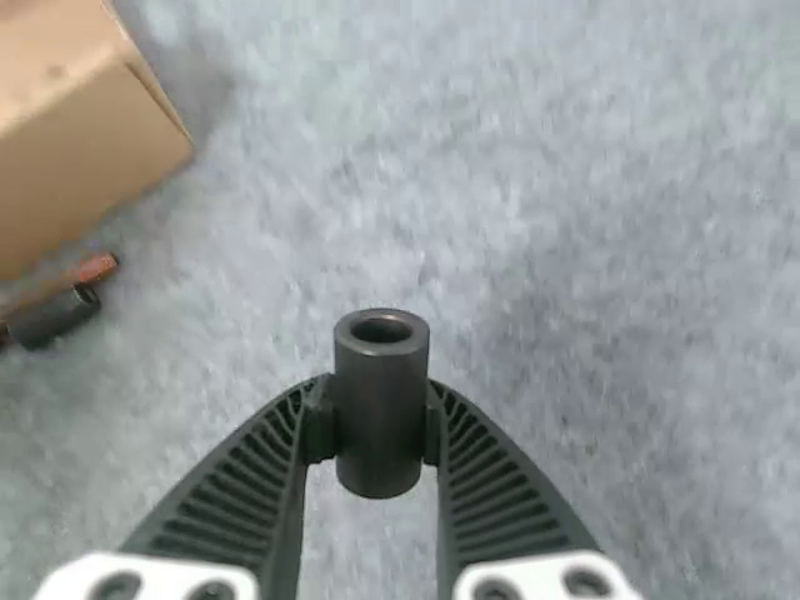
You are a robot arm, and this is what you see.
Report the depth value at the dark sleeve. Roughly is fine.
Answer:
Estimated at 113mm.
How much is the width of the dark sleeve? Roughly is fine.
Answer:
Something like 21mm.
How long is the dark sleeve, measured along its longest visible side? Roughly is fine.
Answer:
My estimate is 42mm.
